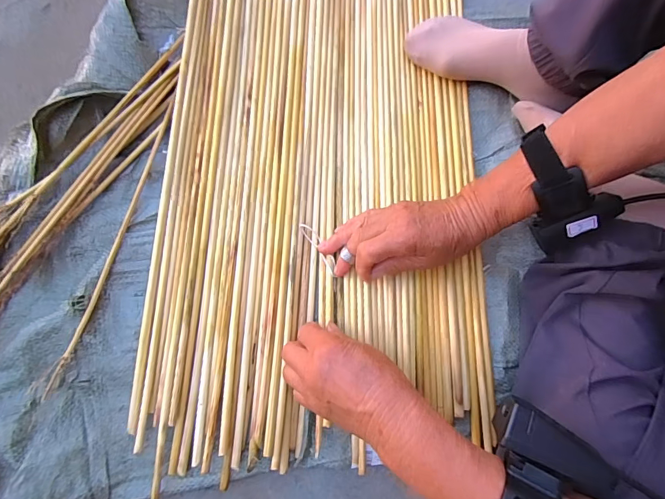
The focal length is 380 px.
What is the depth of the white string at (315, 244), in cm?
38.7
